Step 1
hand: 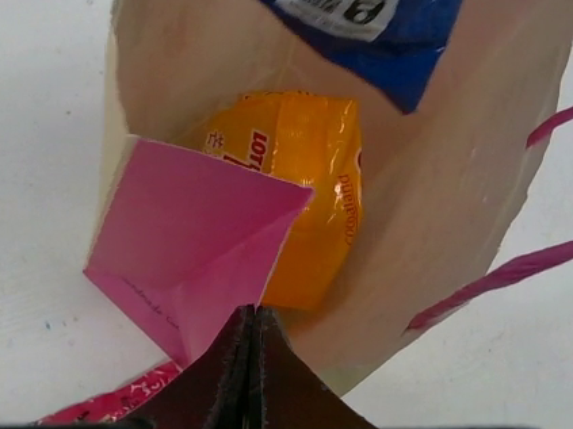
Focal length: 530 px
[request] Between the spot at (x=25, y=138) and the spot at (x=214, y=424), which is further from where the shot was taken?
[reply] The spot at (x=25, y=138) lies farther out.
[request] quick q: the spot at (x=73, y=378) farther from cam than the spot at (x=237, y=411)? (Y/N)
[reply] Y
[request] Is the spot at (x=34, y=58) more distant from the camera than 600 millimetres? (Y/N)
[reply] N
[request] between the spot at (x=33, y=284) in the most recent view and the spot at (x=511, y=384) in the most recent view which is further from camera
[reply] the spot at (x=511, y=384) in the most recent view
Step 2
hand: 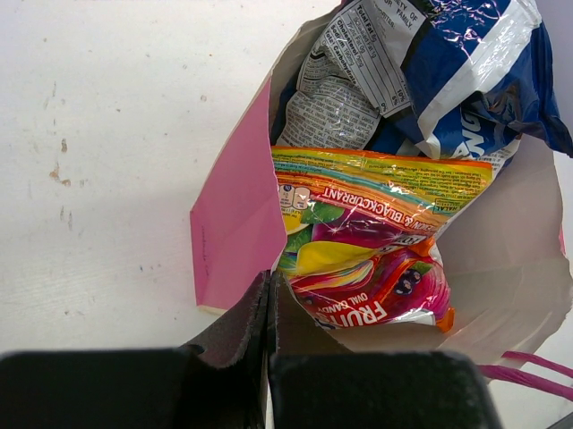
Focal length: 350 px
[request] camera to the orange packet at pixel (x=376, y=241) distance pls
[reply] The depth is 170 millimetres.
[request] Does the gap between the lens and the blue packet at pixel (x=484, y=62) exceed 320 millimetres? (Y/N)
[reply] N
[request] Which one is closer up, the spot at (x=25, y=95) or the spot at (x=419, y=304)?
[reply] The spot at (x=419, y=304) is closest.
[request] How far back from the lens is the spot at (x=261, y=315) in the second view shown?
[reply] That's 98 millimetres.
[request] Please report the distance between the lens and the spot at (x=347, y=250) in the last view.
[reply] About 171 millimetres from the camera.
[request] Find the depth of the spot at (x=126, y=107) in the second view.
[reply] That's 395 millimetres.
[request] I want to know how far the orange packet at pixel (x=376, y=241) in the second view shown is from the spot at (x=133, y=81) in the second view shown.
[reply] Around 367 millimetres, point to point.
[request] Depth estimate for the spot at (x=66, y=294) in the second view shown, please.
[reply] The camera is 337 millimetres from the spot at (x=66, y=294) in the second view shown.
